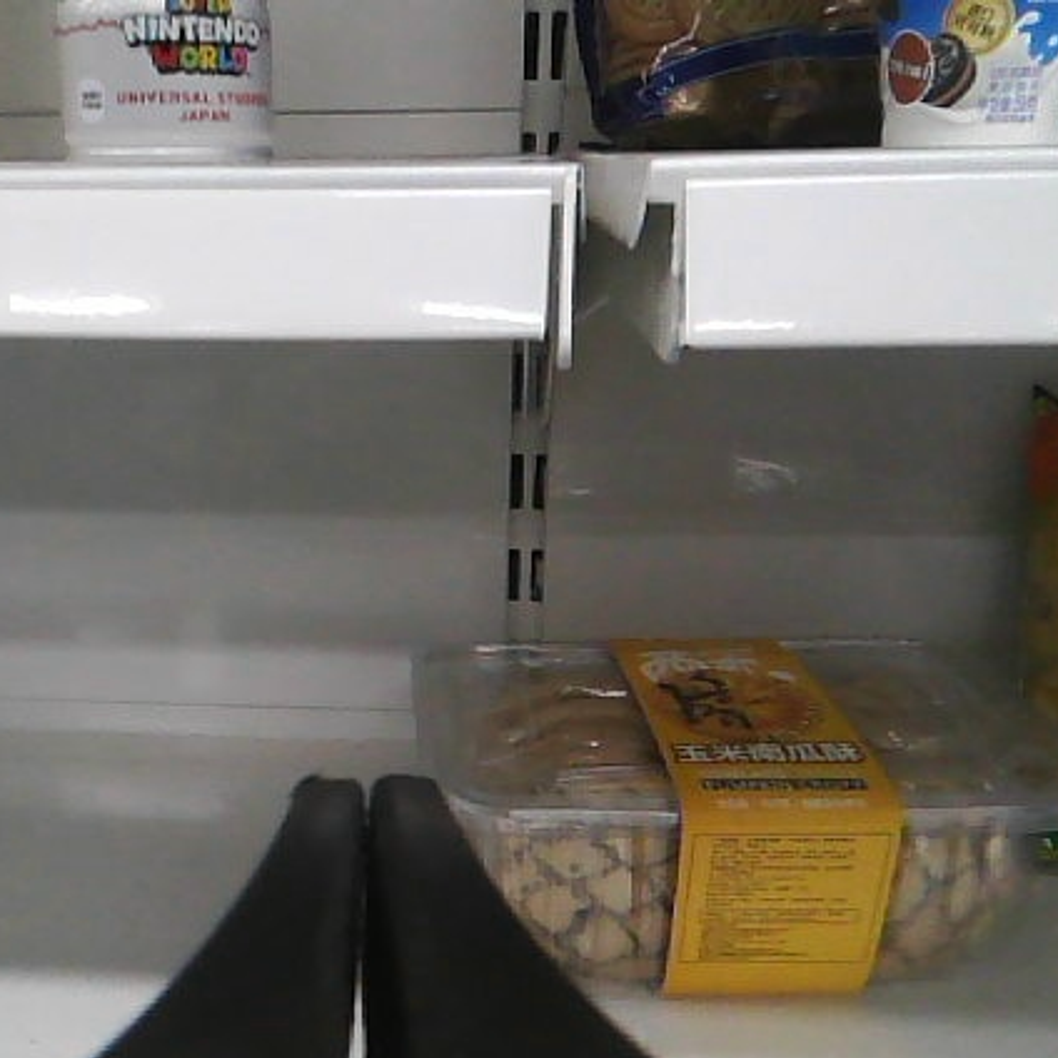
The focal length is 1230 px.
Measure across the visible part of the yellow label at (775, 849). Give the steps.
Real span ≈ 14.7 cm
Edge pixels: (745, 641), (797, 992)
Span in the image = √((797 − 745)² + (992 − 641)²) = 355 px
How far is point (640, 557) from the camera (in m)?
0.61
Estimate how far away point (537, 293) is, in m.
0.23
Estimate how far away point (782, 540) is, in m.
0.60
